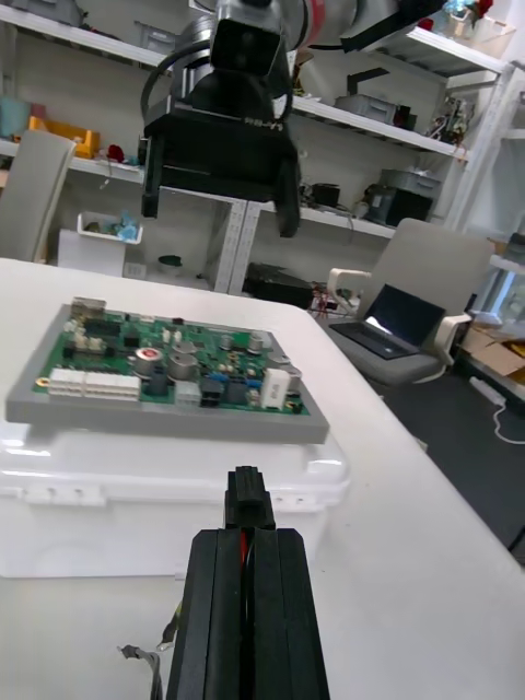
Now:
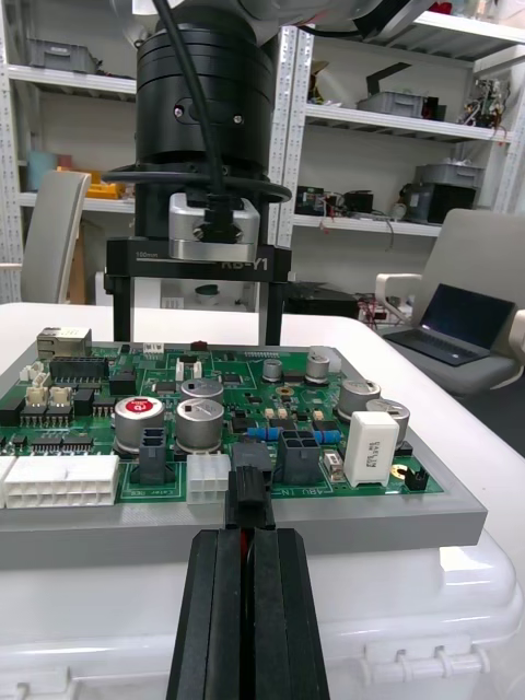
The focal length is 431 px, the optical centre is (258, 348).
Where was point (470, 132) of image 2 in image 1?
[434, 146]
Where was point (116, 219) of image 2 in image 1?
[86, 178]
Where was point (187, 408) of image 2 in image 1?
[176, 357]
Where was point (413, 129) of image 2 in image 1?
[384, 134]
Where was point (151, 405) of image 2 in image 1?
[156, 353]
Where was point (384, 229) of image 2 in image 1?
[345, 224]
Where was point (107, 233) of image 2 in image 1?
[76, 191]
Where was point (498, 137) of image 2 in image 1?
[458, 154]
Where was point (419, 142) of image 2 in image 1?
[388, 146]
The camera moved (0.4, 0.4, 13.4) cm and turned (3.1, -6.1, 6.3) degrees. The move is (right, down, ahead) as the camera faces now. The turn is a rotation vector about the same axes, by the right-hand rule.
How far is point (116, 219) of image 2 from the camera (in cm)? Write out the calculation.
Match in image 1: (86, 178)
Lens distortion: small
Without the rotation = (86, 178) rotated by (-3.1, 6.1, -6.3) degrees = (125, 226)
Parallax in x = 125 − 116 = 9 px, too small to triangulate
Estimated depth ≈ 261.7 cm
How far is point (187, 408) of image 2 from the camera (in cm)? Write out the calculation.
Match in image 1: (176, 357)
Lens distortion: small
Without the rotation = (176, 357) rotated by (-3.1, 6.1, -6.3) degrees = (225, 386)
Parallax in x = 225 − 187 = 38 px
Pixels from centre = 225 − 258 = -33 px
Depth = (focal length × move right − pixels from centre × move ahead) / parallax = (431 × 0.4 − (-33) × 13.4) / 38 = (172.4 − (-442.2)) / 38 = 614.6 / 38 = 16.2 cm
